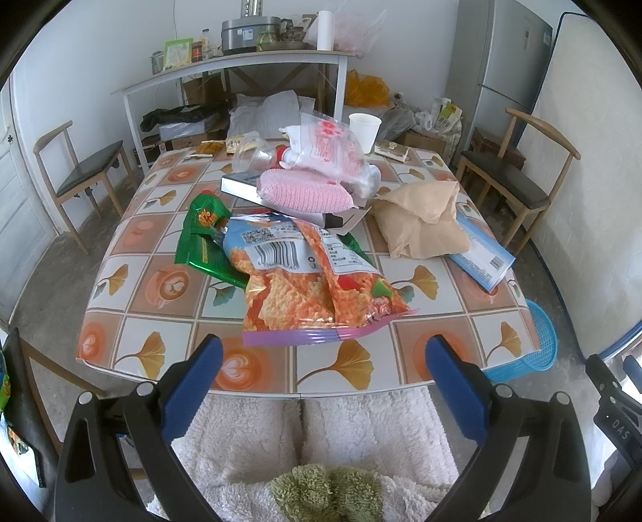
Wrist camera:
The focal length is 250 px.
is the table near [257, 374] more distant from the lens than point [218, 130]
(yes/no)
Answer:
no
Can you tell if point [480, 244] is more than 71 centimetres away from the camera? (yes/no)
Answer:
no
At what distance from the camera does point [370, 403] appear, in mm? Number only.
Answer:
221
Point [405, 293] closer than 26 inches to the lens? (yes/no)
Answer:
yes
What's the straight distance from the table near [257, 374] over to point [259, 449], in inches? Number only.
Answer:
3.4
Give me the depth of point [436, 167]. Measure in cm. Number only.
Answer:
53.0
